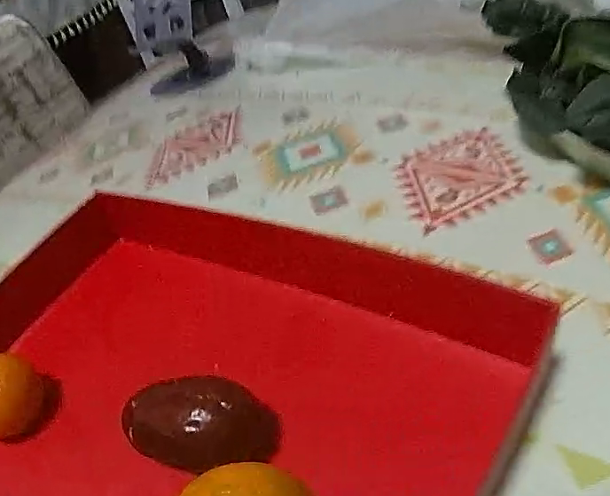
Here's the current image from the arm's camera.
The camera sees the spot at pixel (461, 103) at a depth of 13.5 inches.
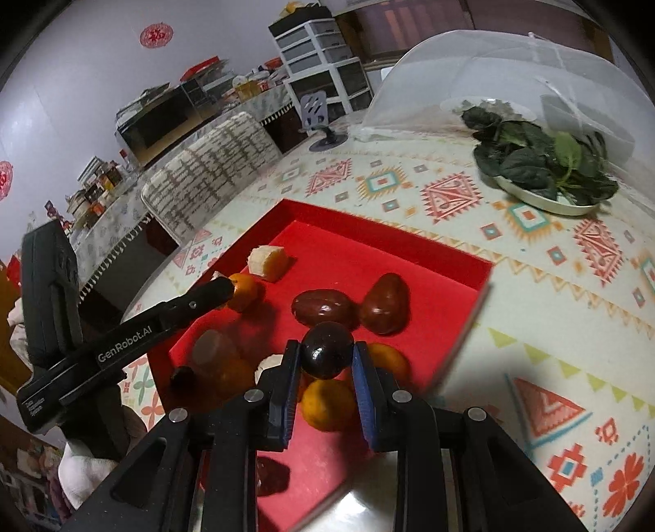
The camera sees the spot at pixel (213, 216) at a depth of 16.6 inches.
